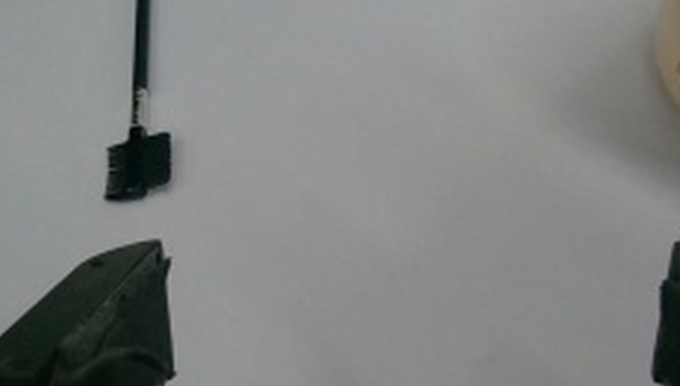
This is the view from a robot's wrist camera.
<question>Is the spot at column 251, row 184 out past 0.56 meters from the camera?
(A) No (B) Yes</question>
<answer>(A)</answer>
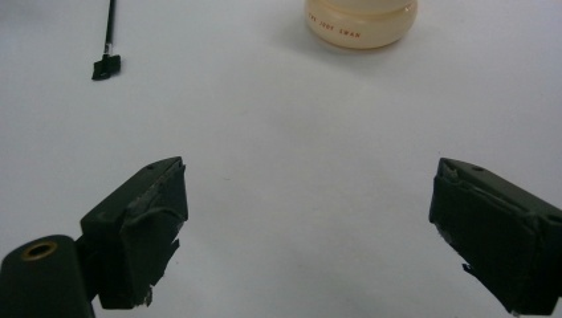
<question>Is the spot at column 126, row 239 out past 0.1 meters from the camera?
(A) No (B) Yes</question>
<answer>(A)</answer>
